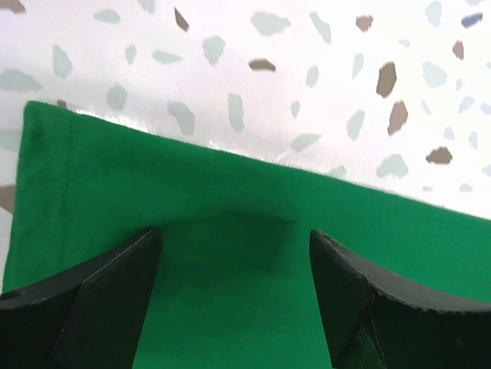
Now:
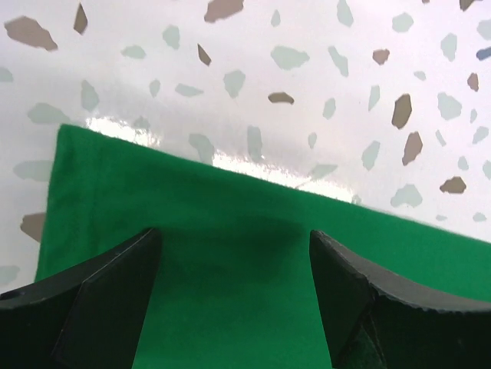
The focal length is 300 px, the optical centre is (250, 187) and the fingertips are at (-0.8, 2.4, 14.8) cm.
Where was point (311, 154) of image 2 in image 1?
[294, 124]
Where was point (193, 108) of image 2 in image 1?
[172, 75]
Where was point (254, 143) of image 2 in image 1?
[235, 111]
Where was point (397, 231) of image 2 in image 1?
[384, 206]
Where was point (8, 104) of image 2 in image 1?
out of view
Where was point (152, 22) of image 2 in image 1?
out of view
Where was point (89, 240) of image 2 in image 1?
[62, 221]
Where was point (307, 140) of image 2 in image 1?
[290, 109]
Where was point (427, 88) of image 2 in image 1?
[412, 55]
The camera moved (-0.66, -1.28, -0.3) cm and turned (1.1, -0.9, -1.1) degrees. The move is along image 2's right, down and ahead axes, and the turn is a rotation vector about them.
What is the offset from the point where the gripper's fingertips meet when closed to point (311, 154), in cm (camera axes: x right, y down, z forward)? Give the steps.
Match in image 1: (294, 124)
Lens distortion: small
Without the rotation = (294, 124) rotated by (-1.1, 0.9, 1.1) degrees = (300, 131)
Disparity in y = 131 - 154 = -23 px
Pixels from centre = 131 - 187 = -56 px
Depth = (focal length * move down - pixels from centre * move ahead) / disparity = (300 * (-1.28) - (-56) * (-0.3)) / (-23) = (-384 - 16.8) / (-23) = -400.8 / (-23) = 17.4 cm
Right of the camera = (x - centre x) * depth / focal length = (311 - 250) * 17.4 / 300 = 3.5 cm
Down from the camera = (y - centre y) * depth / focal length = (154 - 187) * 17.4 / 300 = -1.9 cm
From the fingertips = (right, down, depth) - fingertips = (3.5, -1.9, 17.4) - (-0.8, 2.4, 14.8) = (4.3, -4.3, 2.6) cm
Between the fingers? no
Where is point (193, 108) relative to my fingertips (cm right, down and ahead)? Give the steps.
Match in image 1: (172, 75)
Lens distortion: small
Without the rotation = (172, 75) rotated by (-1.1, 0.9, 1.1) degrees = (180, 81)
Disparity in y = 81 - 108 = -27 px
Pixels from centre = 81 - 187 = -106 px
Depth = (focal length * move down - pixels from centre * move ahead) / disparity = (300 * (-1.28) - (-106) * (-0.3)) / (-27) = (-384 - 31.8) / (-27) = -415.8 / (-27) = 15.4 cm
Right of the camera = (x - centre x) * depth / focal length = (193 - 250) * 15.4 / 300 = -2.9 cm
Down from the camera = (y - centre y) * depth / focal length = (108 - 187) * 15.4 / 300 = -4.1 cm
From the fingertips = (right, down, depth) - fingertips = (-2.9, -4.1, 15.4) - (-0.8, 2.4, 14.8) = (-2.1, -6.5, 0.6) cm
Between the fingers? no
